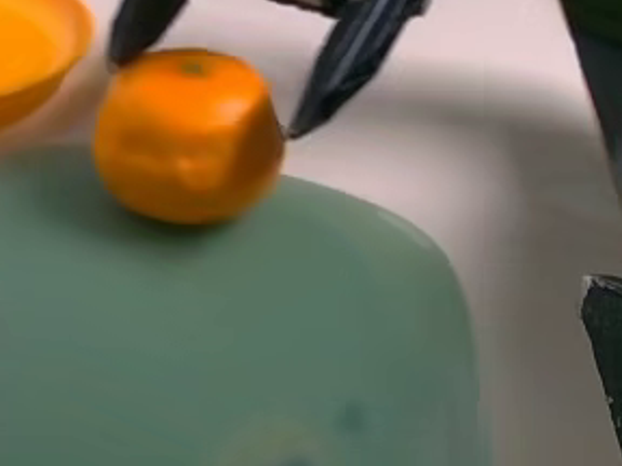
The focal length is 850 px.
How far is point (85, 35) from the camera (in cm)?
42.8
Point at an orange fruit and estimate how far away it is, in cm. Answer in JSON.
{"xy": [186, 141], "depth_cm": 28.8}
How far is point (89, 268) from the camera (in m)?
0.30
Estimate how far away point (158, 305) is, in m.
0.29
